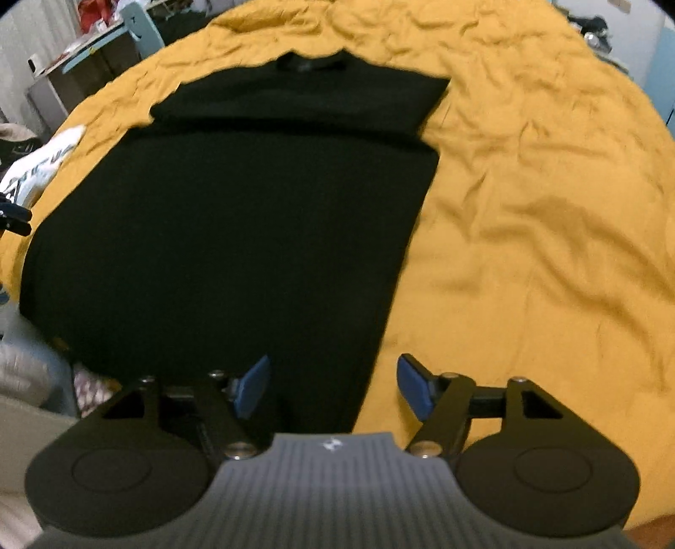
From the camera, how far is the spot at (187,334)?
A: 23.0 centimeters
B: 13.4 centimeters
A
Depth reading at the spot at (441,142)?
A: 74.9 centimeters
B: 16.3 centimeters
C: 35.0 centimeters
C
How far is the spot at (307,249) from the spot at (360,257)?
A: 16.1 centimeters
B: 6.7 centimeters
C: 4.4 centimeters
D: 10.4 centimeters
C
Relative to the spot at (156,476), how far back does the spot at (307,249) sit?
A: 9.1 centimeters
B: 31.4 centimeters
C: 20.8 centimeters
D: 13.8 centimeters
C
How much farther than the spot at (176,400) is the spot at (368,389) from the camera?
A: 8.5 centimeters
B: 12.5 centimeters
B
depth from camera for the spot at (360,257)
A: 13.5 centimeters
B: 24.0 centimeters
B
